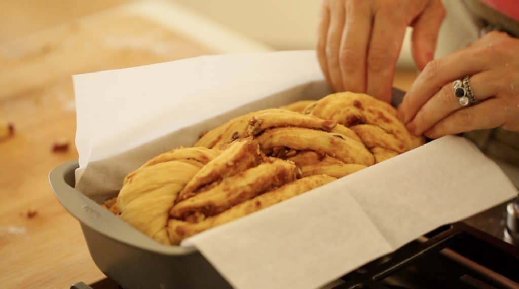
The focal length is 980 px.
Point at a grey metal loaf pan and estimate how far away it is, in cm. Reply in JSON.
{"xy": [134, 245], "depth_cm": 56.0}
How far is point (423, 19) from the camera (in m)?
0.803
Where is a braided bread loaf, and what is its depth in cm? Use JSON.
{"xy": [258, 165], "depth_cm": 61.9}
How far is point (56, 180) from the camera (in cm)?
62.8
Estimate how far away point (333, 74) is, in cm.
79.1
